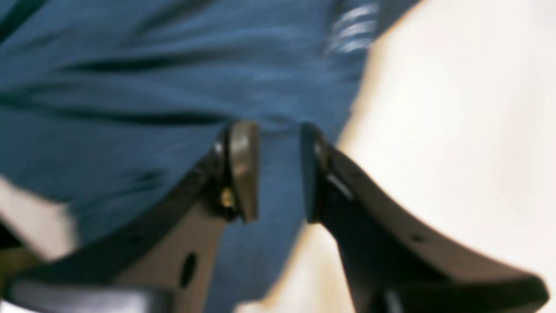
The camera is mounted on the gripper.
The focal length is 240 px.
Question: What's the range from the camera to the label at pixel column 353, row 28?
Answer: 20.4 centimetres

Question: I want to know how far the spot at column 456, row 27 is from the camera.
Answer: 18.6 centimetres

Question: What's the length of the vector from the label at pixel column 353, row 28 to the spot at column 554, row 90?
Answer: 15.6 centimetres

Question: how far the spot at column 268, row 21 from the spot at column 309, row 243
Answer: 20.9 centimetres

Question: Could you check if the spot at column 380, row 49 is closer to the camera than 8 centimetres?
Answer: No

